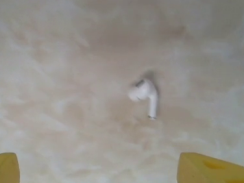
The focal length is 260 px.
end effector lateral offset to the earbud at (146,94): Right 1.6in
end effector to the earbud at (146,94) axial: 4.2in
